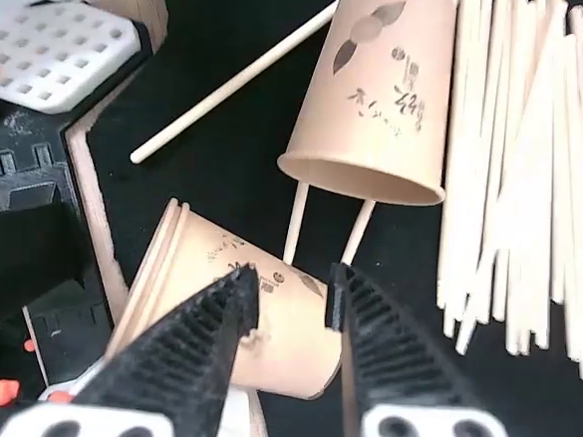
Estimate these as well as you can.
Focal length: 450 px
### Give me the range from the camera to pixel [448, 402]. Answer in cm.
About 8.3 cm.

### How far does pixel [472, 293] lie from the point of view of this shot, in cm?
About 25.3 cm.

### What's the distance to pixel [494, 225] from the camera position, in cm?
About 24.8 cm.

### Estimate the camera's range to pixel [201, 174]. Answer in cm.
About 22.9 cm.

